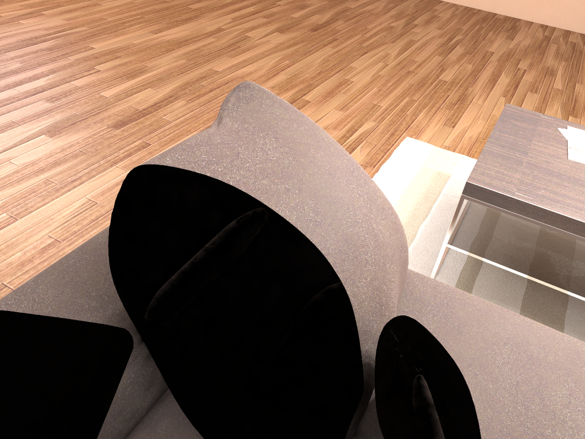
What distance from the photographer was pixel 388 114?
350 centimetres

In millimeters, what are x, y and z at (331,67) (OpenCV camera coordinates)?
(317, -1229, 4105)

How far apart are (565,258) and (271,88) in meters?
2.34

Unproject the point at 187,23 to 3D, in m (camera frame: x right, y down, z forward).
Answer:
(-0.96, -1.78, 4.60)

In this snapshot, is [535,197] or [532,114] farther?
[532,114]

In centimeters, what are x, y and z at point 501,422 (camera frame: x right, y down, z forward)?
(42, 40, 101)

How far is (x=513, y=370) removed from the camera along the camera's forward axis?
1122 mm

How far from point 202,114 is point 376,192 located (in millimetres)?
2247

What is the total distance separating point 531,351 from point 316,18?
15.3ft

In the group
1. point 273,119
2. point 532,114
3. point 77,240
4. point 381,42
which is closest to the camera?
point 273,119

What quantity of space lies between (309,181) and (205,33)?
3870mm

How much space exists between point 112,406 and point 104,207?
161 cm

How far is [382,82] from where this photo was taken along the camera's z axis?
13.0ft

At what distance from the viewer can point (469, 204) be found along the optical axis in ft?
7.23

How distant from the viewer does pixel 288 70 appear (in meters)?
3.95

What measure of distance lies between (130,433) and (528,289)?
1825 mm

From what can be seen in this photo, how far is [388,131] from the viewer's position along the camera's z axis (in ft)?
10.8

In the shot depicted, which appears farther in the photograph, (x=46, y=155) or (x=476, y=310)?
(x=46, y=155)

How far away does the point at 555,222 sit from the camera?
67.0 inches

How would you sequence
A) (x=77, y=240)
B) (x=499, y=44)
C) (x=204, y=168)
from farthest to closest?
(x=499, y=44)
(x=77, y=240)
(x=204, y=168)

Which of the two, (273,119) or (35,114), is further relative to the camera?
(35,114)

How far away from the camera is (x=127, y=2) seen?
16.0 feet

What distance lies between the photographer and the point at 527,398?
1.06 metres
